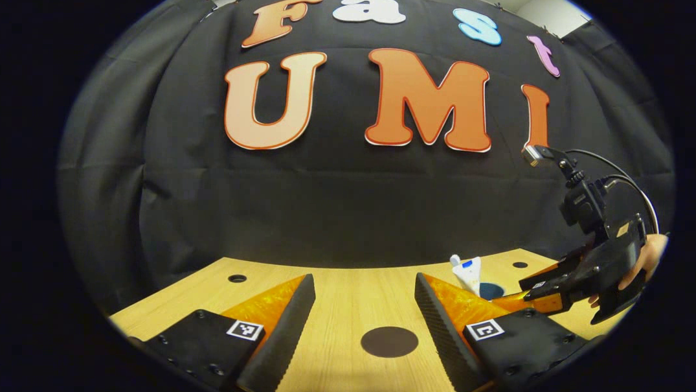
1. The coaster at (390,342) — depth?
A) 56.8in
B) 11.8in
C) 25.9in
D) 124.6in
B) 11.8in
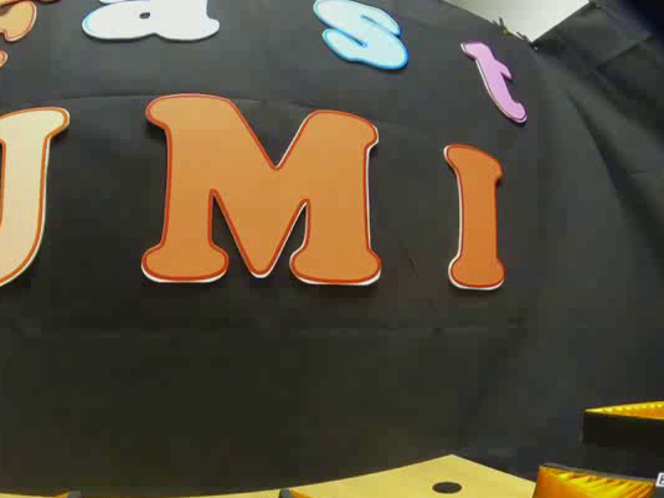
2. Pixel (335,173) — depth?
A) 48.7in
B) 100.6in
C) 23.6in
C) 23.6in
